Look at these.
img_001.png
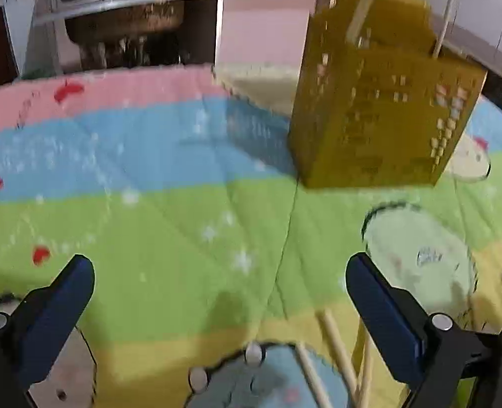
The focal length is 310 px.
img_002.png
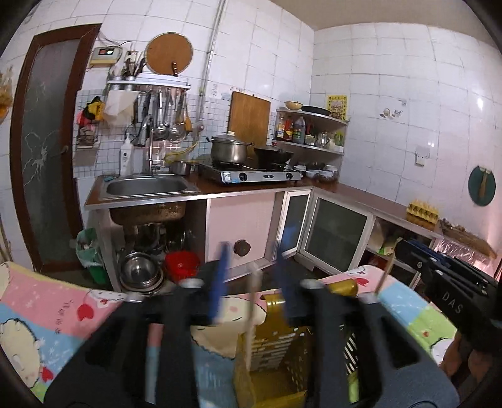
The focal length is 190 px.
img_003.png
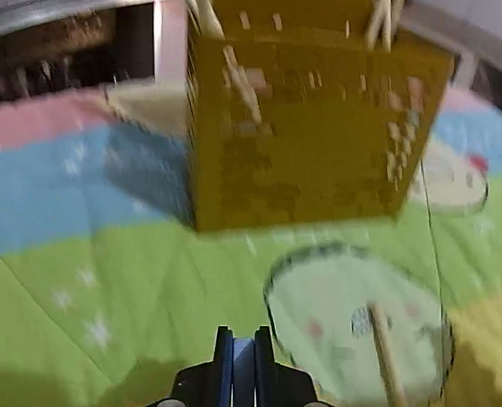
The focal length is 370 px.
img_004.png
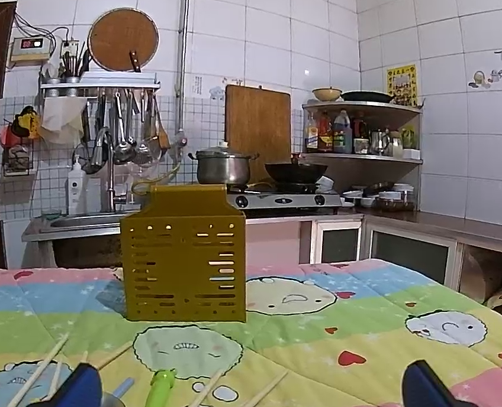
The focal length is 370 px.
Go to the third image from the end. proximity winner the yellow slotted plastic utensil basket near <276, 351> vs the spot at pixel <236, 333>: the yellow slotted plastic utensil basket near <276, 351>
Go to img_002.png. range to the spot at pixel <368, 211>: 45.2 inches
